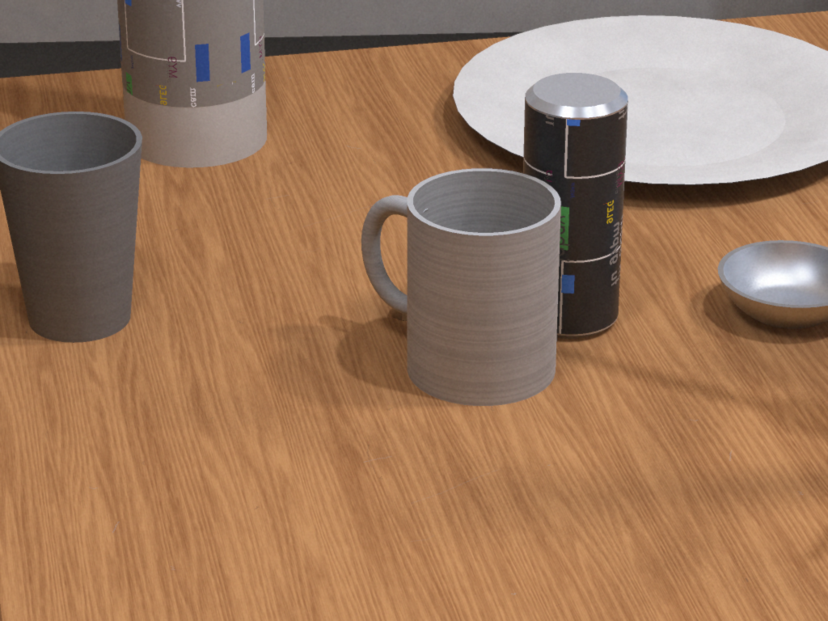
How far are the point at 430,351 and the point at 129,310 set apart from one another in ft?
0.591

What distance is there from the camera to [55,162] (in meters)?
1.308

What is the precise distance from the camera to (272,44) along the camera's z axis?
3.836 metres

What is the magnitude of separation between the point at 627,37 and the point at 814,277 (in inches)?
13.76

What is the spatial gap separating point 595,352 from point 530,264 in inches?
3.91

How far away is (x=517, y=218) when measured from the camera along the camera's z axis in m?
1.263

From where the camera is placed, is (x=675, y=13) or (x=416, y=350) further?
(x=675, y=13)

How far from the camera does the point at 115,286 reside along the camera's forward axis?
50.65 inches

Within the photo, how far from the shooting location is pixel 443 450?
1199mm

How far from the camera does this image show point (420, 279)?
1.221 metres

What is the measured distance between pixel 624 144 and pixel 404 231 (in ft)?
0.635

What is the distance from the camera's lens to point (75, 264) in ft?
4.156

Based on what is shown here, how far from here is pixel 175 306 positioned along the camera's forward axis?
4.363 feet

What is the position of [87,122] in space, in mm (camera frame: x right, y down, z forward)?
(-174, -100, 1302)

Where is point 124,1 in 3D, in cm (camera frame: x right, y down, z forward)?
(-17.3, -18.5, 145.7)

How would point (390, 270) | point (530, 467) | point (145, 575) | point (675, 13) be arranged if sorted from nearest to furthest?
point (145, 575)
point (530, 467)
point (390, 270)
point (675, 13)
